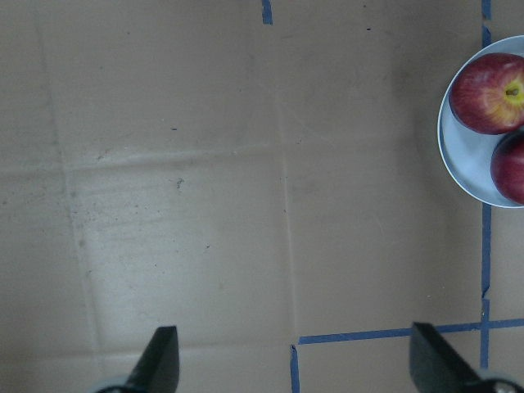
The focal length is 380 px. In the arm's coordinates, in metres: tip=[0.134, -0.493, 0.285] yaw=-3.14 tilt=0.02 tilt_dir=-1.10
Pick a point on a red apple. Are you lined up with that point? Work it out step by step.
Red apple: pixel (486, 96)
Spot straight below the gripper: (276, 222)
Error right in the image: about 0.198 m
Error up in the image: about 0.128 m
Image right, in the arm's axes = (cos(yaw), sin(yaw)) = (cos(-3.14), sin(-3.14)) = (-1.000, -0.002)
Image up, in the arm's axes = (-sin(yaw), cos(yaw)) = (0.002, -1.000)
Move = error right * image right + error up * image up = 0.198 * (-1.000, -0.002) + 0.128 * (0.002, -1.000) = (-0.198, -0.128) m
New position = tip + move = (0.134, -0.493) + (-0.198, -0.128) = (-0.064, -0.621) m
Distance to move = sqrt((-0.198)^2 + (-0.128)^2) = 0.236 m
Lined up (within 0.02 m)? 0.236 >= 0.02, so no
